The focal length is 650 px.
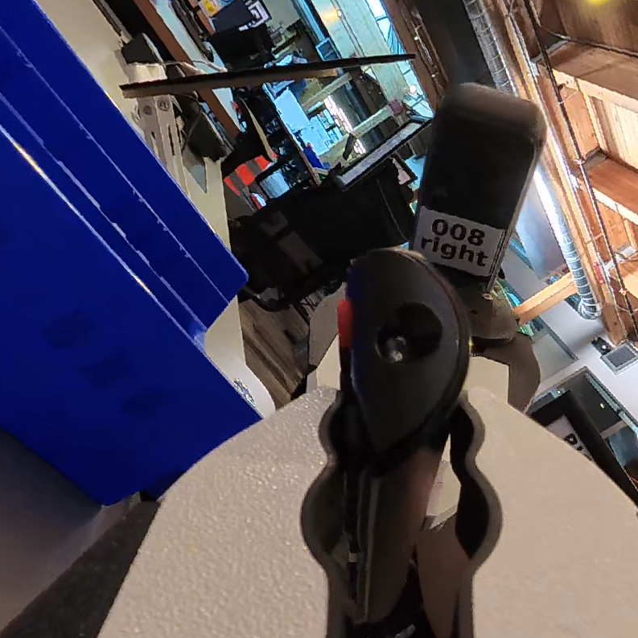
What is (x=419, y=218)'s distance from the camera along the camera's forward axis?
301 mm

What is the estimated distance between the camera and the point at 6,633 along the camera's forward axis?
2.89 inches

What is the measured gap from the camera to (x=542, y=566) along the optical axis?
0.076 metres

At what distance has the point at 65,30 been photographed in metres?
1.145

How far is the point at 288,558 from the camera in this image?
0.081m
